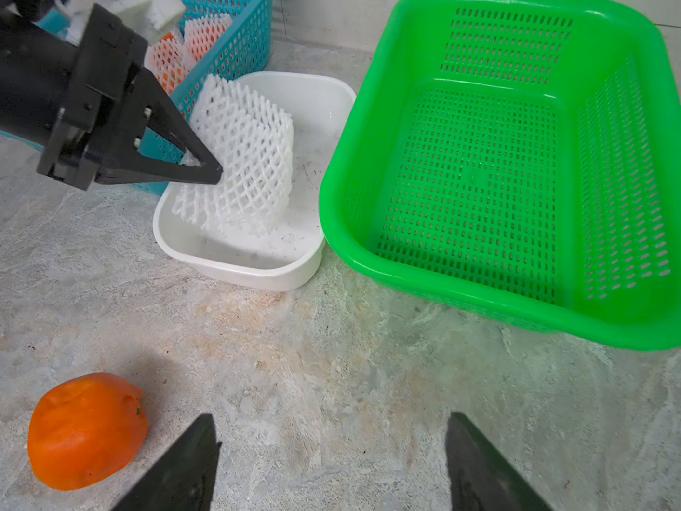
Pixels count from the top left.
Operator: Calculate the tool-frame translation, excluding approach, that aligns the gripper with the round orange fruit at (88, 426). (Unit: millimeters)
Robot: left 165 and down 117
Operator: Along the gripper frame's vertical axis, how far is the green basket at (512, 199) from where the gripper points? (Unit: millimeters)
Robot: down 31
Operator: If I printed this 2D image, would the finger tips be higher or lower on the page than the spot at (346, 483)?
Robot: higher
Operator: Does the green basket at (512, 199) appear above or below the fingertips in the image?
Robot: above
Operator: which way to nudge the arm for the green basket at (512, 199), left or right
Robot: right
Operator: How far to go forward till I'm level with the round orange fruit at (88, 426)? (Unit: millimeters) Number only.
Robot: 83
